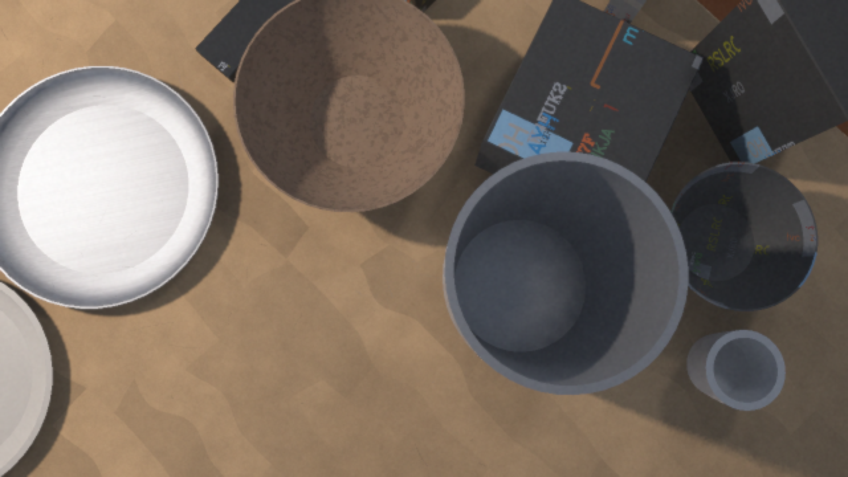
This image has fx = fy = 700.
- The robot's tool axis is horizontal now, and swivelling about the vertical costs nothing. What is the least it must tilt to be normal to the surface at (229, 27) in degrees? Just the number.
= 90
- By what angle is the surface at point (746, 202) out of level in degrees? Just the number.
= 59
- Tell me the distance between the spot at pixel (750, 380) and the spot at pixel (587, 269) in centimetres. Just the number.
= 12.0
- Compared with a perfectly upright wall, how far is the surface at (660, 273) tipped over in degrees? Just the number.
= 0
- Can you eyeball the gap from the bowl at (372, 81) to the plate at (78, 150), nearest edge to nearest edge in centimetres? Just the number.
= 3.9
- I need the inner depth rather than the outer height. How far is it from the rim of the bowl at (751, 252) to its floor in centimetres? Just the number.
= 3.8
